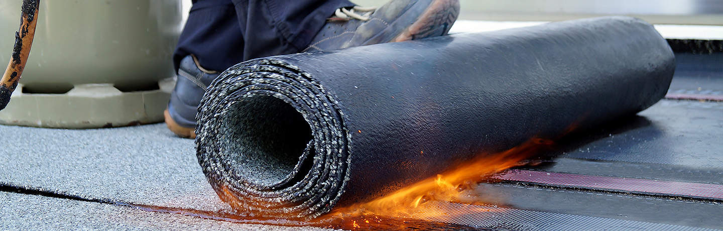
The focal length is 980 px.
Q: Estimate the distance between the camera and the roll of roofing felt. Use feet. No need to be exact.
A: 5ft
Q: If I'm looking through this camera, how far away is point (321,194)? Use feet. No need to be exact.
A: 5ft
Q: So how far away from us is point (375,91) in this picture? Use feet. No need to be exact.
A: 5ft
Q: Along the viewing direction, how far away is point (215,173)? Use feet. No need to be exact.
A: 5ft
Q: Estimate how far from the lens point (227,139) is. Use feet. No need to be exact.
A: 5ft
